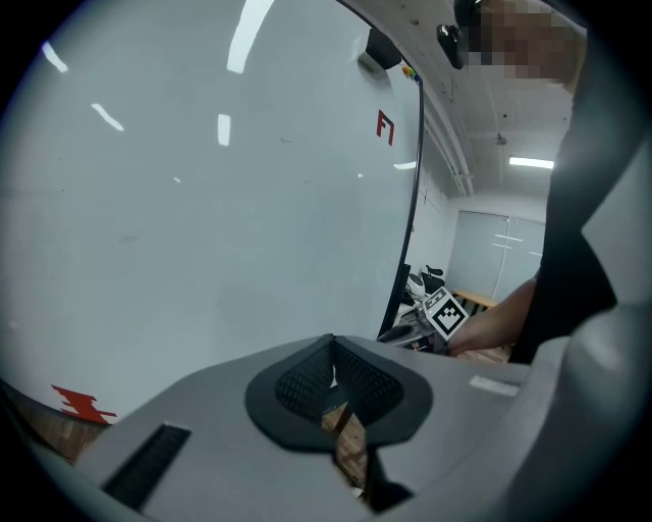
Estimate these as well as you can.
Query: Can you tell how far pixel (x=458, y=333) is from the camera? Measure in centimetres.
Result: I'd say 23.2 cm.
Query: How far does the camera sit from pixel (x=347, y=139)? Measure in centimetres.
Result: Looks like 18.1 cm.
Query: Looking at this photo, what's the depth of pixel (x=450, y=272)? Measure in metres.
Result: It's 2.875 m away.
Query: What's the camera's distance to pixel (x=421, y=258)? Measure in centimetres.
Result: 249.3 cm, roughly.
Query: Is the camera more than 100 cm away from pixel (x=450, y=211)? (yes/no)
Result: Yes.
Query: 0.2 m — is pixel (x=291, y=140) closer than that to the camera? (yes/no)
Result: Yes.
